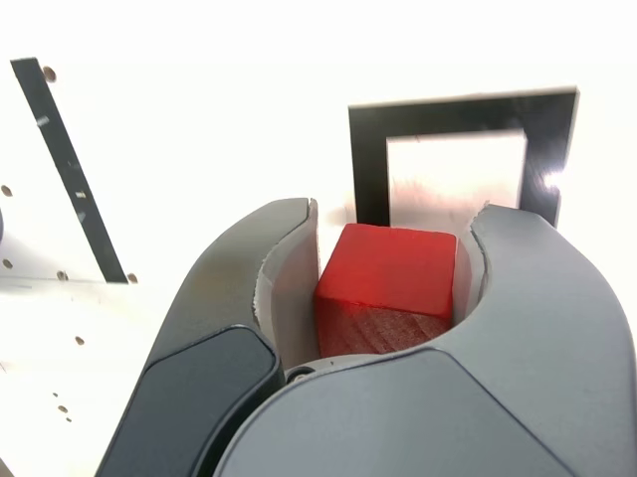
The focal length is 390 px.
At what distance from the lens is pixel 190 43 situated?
0.621 feet

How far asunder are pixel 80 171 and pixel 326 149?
0.526 ft

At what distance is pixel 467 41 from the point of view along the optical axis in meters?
0.161

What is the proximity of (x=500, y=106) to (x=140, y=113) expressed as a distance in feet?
0.601

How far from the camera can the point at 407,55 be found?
16.9 cm

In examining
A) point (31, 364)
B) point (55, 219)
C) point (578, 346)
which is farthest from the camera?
point (31, 364)

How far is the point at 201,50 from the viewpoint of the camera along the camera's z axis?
0.621 ft

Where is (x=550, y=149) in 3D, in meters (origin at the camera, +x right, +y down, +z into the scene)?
(0.105, -0.040, 0.172)

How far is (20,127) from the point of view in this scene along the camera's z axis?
9.36 inches

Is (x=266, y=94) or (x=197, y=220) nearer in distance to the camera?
(x=266, y=94)

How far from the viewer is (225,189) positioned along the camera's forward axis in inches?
8.74

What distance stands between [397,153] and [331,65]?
0.051 m

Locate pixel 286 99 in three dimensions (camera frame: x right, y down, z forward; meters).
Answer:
(-0.015, -0.069, 0.190)

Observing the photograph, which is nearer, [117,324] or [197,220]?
[197,220]

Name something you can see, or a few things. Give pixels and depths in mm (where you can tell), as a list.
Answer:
- narrow black strip (72, 171): 243 mm
- red cube (390, 283)

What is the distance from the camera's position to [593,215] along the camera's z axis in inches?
7.07

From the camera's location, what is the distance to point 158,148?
0.221 m

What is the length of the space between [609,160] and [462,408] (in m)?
0.168
